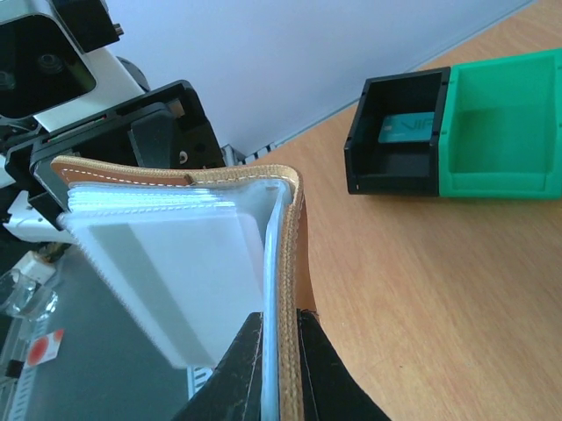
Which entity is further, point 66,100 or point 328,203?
point 328,203

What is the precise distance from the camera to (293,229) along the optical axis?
0.085 m

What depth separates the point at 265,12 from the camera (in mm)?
567

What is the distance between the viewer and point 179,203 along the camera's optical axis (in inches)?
3.95

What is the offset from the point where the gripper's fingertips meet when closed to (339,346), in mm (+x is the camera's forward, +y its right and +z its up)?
(312, 71, -131)

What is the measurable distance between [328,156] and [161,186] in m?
0.510

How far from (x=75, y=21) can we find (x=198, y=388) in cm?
45.5

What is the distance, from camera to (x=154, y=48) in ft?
1.879

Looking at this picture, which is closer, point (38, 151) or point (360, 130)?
point (38, 151)

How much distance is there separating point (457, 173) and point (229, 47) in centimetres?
42.1

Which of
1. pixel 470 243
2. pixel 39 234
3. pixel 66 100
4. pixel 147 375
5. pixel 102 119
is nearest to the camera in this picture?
pixel 66 100

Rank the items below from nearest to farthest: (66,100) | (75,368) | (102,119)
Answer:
(66,100) < (102,119) < (75,368)

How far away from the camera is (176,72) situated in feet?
1.998

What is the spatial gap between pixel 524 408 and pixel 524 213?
20.4cm

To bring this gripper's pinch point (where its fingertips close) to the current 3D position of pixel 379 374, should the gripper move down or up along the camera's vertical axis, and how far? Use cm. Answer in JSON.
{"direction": "down", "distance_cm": 14.7}

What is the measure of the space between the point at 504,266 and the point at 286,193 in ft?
1.262

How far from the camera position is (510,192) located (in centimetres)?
38.2

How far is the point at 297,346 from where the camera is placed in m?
0.070

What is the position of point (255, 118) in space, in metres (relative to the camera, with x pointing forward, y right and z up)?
(0.712, -0.048, 0.184)

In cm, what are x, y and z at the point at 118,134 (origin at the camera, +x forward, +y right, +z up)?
(16.6, -7.7, 3.5)

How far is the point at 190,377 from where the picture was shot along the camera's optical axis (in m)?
0.474

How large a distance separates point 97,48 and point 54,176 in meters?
0.059

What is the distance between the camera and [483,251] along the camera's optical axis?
39.2 cm

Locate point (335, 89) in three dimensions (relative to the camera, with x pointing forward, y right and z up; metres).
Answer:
(0.700, 0.116, 0.240)

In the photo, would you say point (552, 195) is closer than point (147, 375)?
Yes

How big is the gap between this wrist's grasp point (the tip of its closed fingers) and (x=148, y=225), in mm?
50

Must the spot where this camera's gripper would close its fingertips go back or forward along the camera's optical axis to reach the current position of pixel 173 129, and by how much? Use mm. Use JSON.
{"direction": "forward", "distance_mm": 69}
